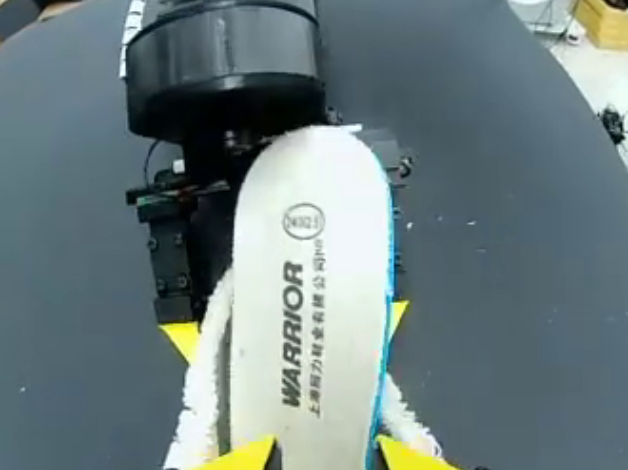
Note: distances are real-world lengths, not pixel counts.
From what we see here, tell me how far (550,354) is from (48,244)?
335 millimetres

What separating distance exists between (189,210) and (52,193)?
16.4 cm

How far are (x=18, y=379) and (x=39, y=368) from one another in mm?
22

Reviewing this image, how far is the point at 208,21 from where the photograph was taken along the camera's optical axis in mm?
100

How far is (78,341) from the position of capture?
21.1cm

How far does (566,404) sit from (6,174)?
0.46 metres

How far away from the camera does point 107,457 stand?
180mm

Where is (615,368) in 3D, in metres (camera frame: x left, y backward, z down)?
(-0.182, -0.183, 0.073)

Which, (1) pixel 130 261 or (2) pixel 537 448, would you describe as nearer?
(2) pixel 537 448

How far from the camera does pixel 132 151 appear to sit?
0.27 m

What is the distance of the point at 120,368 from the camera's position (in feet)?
0.67

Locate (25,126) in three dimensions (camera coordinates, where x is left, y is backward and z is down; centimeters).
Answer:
(28.0, -31.1, -11.8)

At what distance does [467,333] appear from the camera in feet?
0.66

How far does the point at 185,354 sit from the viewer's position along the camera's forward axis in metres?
0.19

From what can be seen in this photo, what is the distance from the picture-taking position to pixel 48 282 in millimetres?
232

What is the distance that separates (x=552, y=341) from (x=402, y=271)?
0.321 ft

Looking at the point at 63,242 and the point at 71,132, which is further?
the point at 71,132

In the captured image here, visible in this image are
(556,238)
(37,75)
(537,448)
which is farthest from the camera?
(37,75)

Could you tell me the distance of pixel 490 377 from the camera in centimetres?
18.8

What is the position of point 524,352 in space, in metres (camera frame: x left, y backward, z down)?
(-0.116, -0.193, 0.062)

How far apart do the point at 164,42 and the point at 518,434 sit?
0.23 m

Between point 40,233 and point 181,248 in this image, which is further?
point 40,233

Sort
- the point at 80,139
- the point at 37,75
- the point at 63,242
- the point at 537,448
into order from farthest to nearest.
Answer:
the point at 37,75 > the point at 80,139 > the point at 63,242 > the point at 537,448
